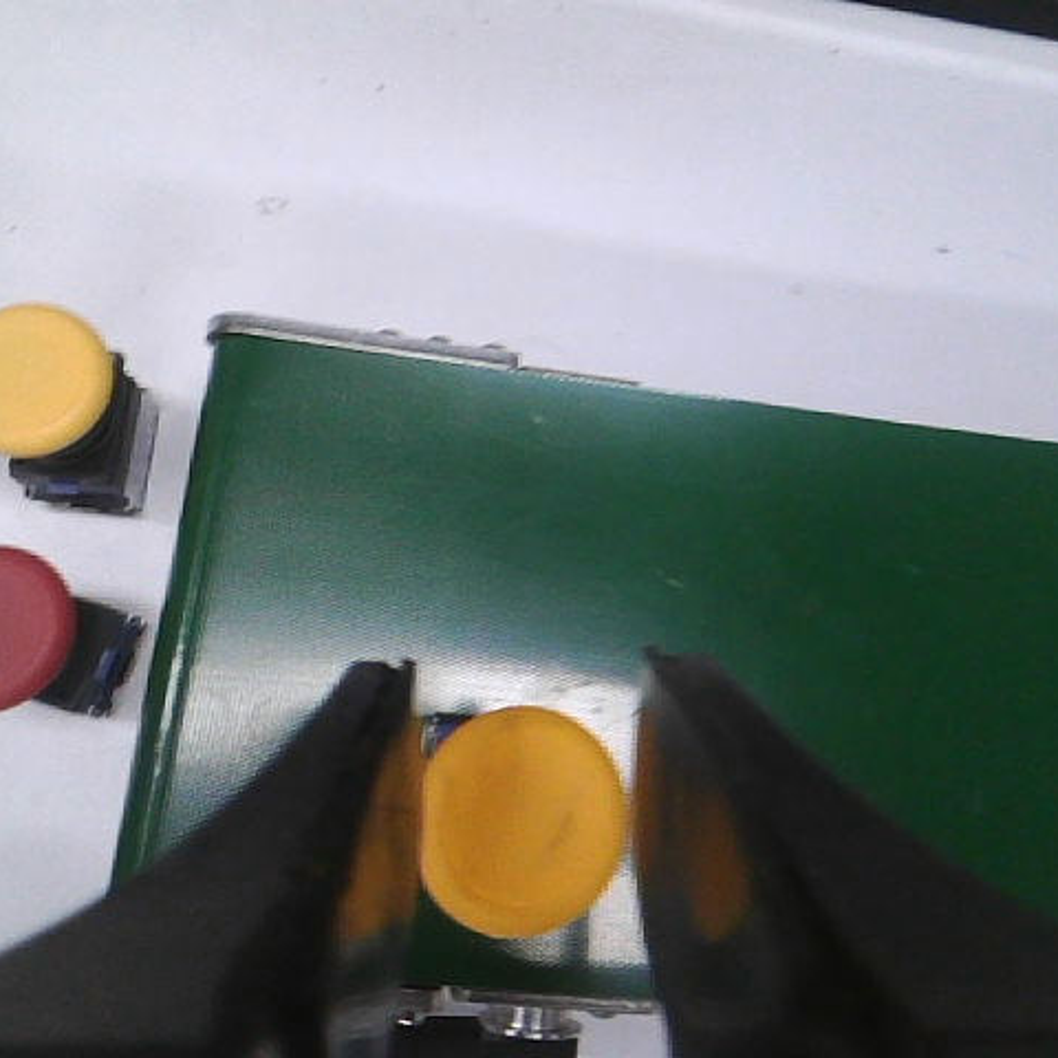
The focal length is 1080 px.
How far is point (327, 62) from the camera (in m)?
0.369
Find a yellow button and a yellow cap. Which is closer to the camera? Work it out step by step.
Yellow button: at (521, 787), depth: about 16.5 cm
Yellow cap: at (31, 369), depth: about 25.9 cm
Compare the depths: 16.5 < 25.9
Closer to the camera: yellow button
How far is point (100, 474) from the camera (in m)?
0.293
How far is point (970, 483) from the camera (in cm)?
28.8
